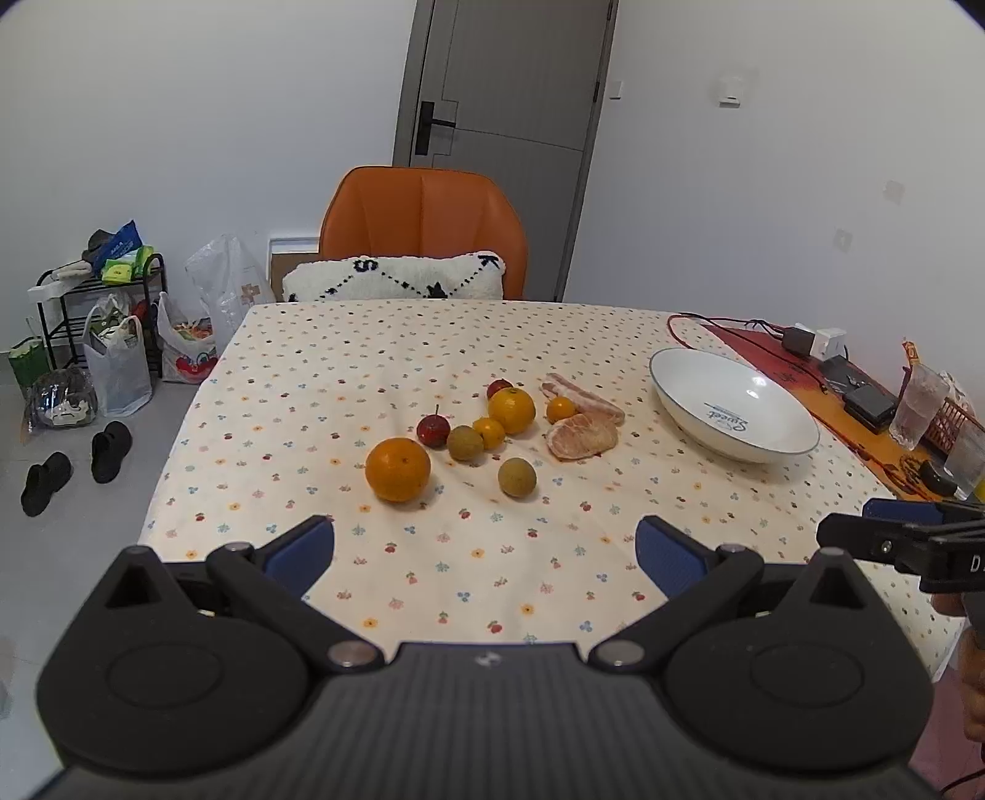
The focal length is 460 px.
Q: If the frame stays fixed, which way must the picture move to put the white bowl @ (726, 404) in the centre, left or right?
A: left
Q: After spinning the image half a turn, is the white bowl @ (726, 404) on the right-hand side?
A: no
